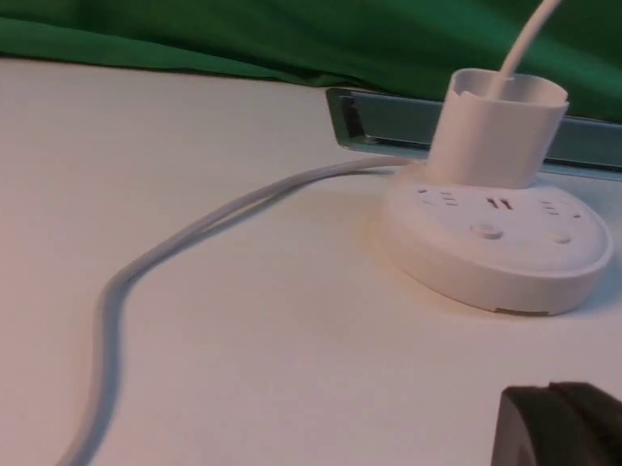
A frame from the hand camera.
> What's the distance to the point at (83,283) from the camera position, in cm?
36.7 cm
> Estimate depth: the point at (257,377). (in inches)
13.1 in
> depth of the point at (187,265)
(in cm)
39.4 cm
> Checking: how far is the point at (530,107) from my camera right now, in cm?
42.4 cm
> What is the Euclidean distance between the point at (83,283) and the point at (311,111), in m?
0.279 m
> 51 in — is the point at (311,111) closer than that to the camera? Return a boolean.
true
